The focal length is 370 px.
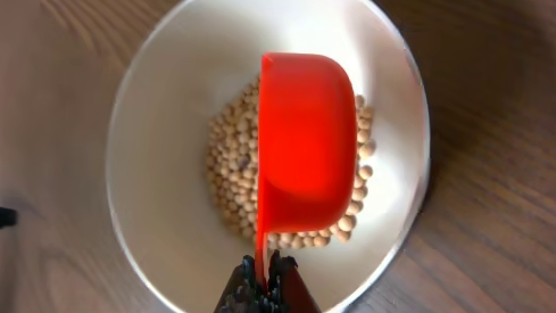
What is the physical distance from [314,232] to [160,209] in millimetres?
90

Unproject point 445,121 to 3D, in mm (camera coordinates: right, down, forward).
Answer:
(99, -21, 227)

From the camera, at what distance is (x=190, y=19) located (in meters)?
0.20

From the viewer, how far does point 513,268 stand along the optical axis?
0.670 feet

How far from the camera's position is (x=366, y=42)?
0.17m

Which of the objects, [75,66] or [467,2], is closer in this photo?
[467,2]

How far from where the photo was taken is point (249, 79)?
0.24m

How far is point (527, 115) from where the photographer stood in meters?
0.21

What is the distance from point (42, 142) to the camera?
1.324 feet

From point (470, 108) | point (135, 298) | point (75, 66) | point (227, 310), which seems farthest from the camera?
point (75, 66)

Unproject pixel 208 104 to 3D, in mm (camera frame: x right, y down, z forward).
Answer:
(-46, -34, 240)

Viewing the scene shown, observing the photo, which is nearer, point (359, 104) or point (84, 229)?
point (359, 104)

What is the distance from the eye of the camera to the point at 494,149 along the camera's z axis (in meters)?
0.21

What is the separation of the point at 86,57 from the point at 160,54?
0.765 feet

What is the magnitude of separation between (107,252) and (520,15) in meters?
0.36

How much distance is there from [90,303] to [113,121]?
0.755 feet

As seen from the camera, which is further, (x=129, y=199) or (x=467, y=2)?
(x=467, y=2)

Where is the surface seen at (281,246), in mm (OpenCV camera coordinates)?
(2, 52, 213)

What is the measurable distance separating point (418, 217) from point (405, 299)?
50mm

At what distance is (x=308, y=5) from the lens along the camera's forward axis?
0.18 meters

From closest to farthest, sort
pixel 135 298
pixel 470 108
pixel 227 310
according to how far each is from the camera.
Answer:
pixel 227 310, pixel 470 108, pixel 135 298

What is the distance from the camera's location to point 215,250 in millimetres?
216

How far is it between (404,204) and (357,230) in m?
0.05
